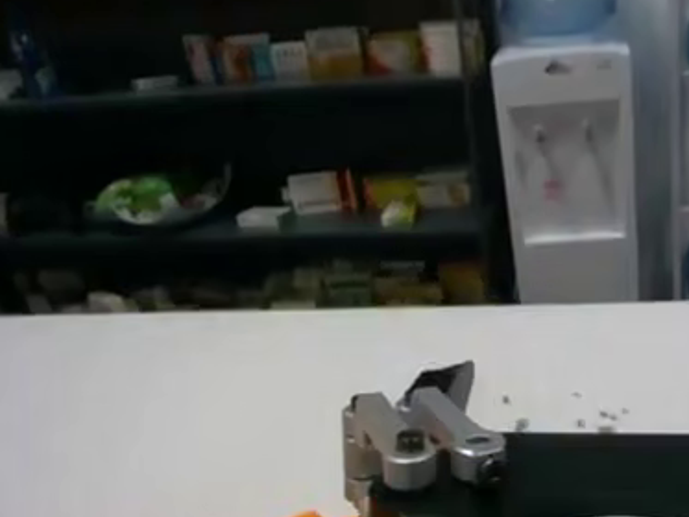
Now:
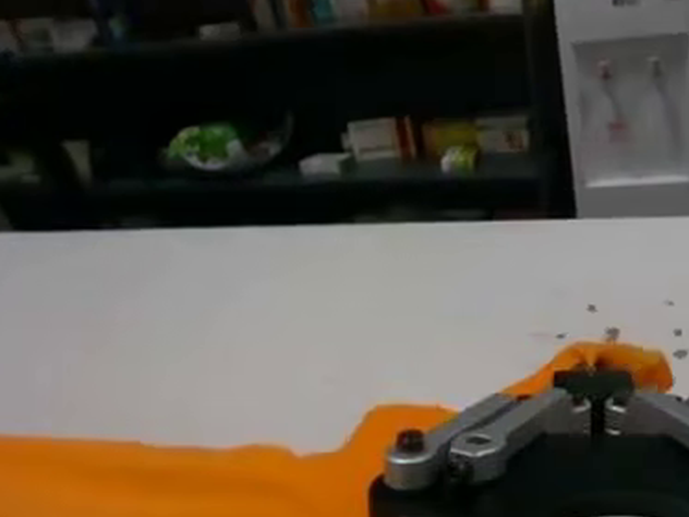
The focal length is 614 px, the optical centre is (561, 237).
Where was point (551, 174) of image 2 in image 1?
[491, 230]
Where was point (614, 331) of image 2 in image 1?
[524, 422]
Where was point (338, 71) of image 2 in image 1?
[279, 125]
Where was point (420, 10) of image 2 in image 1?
[361, 69]
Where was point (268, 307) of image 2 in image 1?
[204, 400]
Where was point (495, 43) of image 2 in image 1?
[436, 101]
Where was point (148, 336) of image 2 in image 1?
[82, 434]
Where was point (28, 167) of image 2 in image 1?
out of view
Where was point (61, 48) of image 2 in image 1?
out of view
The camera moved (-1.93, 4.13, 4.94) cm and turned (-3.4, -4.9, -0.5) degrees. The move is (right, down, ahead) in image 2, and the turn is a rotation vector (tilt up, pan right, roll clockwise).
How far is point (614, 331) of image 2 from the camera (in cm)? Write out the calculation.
In image 1: (524, 422)
Lens distortion: small
Corrected for the turn = (524, 422) rotated by (3.4, 4.9, 0.5) degrees = (575, 383)
Shift in y = 383 - 331 = 52 px
Pixels from centre = 383 - 237 = 146 px
Depth = (focal length * move down - pixels from centre * move ahead) / shift = (614 * 4.13 - 146 * 4.94) / 52 = (2535.82 - 721.24) / 52 = 1814.58 / 52 = 34.9 cm
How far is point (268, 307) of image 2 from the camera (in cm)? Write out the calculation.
In image 1: (204, 400)
Lens distortion: small
Corrected for the turn = (204, 400) rotated by (3.4, 4.9, 0.5) degrees = (274, 353)
Shift in y = 353 - 307 = 46 px
Pixels from centre = 353 - 237 = 116 px
Depth = (focal length * move down - pixels from centre * move ahead) / shift = (614 * 4.13 - 116 * 4.94) / 46 = (2535.82 - 573.04) / 46 = 1962.78 / 46 = 42.7 cm
